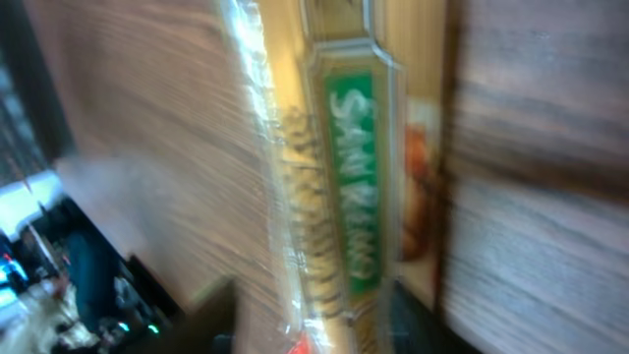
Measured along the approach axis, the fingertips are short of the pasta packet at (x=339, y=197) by 1.1 cm.
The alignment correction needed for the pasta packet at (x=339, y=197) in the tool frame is 0.8 cm right and 2.6 cm up.
